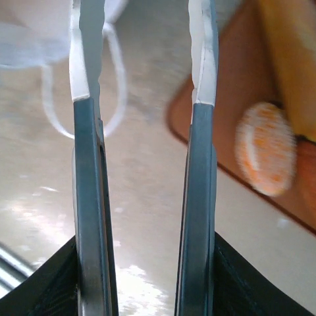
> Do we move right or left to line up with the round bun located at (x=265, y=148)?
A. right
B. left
A.
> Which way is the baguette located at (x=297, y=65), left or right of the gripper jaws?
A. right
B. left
A.
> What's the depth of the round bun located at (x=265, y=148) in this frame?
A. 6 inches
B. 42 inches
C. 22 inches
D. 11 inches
D.
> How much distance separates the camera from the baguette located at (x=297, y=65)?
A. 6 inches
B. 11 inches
B.
